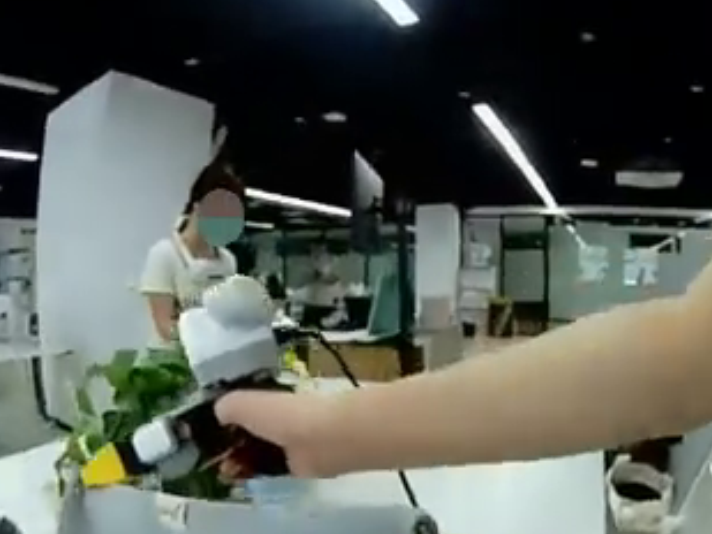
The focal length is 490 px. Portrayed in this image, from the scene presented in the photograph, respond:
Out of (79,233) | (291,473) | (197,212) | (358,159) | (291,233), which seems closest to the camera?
(291,473)

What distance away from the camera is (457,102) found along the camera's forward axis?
404.3 cm

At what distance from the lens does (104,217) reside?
296.8cm

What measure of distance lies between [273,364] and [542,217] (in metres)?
5.51

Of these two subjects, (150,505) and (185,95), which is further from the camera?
(185,95)

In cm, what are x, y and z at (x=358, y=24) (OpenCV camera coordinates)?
(-4.6, -162.0, 298.1)

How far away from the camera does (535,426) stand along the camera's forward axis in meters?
0.24

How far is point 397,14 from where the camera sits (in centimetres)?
240.6

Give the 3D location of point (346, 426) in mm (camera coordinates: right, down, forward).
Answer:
(-7, 93, 275)

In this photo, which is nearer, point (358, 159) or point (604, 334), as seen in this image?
point (604, 334)

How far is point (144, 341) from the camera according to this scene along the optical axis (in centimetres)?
305.8

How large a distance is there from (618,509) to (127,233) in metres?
3.22

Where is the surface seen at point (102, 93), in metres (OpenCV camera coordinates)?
(-1.874, -1.276, 3.042)

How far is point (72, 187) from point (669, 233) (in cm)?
577.2

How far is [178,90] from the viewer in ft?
11.85

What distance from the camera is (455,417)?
0.830ft

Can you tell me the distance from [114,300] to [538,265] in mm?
4376

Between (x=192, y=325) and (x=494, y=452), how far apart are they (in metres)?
0.22

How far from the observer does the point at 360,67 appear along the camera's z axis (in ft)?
11.62

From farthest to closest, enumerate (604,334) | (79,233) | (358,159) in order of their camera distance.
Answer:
(79,233) → (358,159) → (604,334)

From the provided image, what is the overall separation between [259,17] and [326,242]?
9.561ft

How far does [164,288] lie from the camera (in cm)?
151.5
